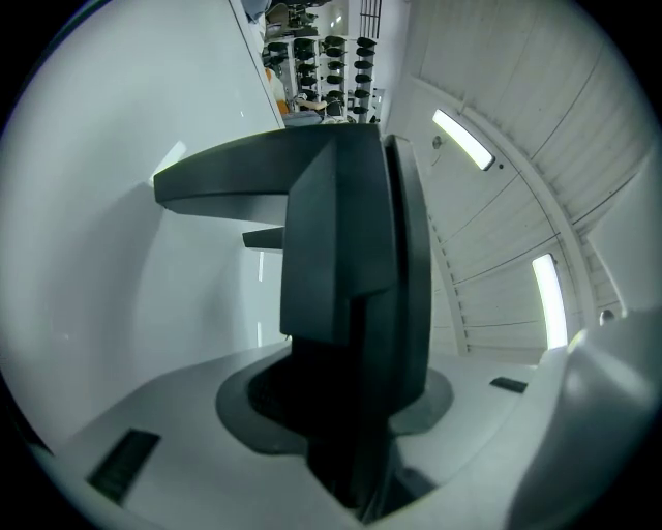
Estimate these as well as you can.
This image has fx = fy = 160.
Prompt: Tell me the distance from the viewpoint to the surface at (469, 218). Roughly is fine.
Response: About 69 inches

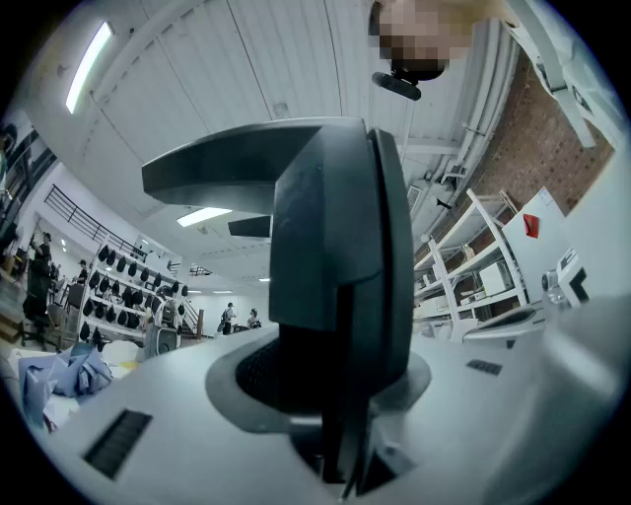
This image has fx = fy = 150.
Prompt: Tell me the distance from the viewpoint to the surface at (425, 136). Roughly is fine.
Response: About 53 inches

